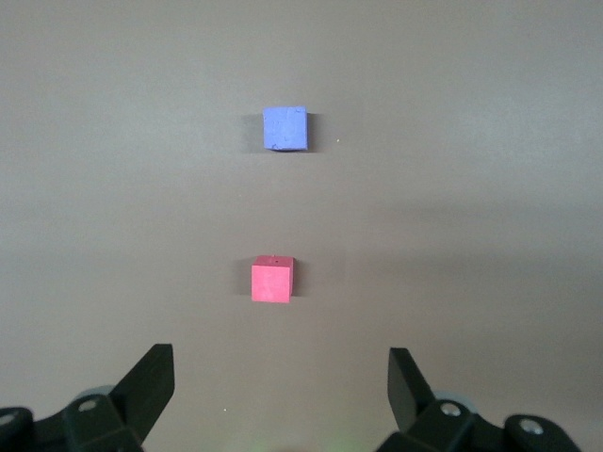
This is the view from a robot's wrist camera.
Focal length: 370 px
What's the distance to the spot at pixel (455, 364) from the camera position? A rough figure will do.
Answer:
64 centimetres
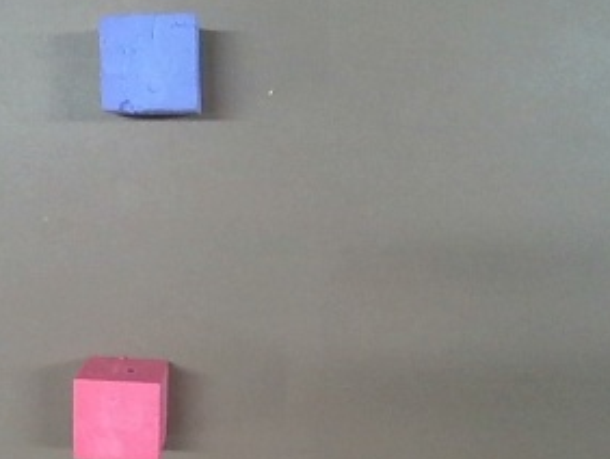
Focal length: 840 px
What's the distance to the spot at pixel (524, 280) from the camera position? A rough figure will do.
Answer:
62 centimetres
